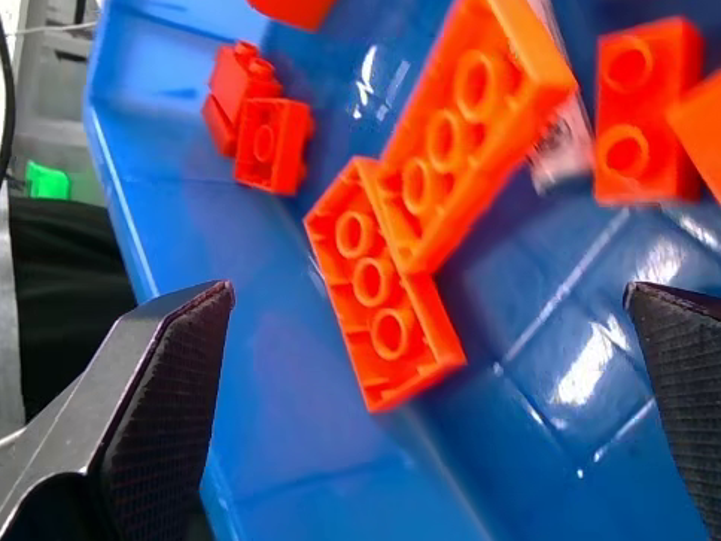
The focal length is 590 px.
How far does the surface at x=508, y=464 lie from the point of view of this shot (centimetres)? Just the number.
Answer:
13.8
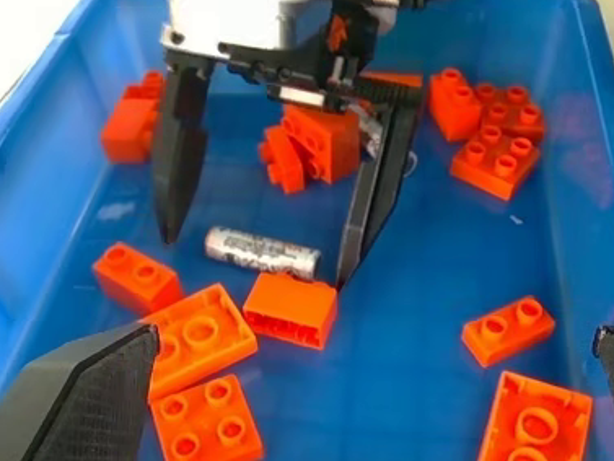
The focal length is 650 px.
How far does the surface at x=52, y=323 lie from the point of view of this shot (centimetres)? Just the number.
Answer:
24.6
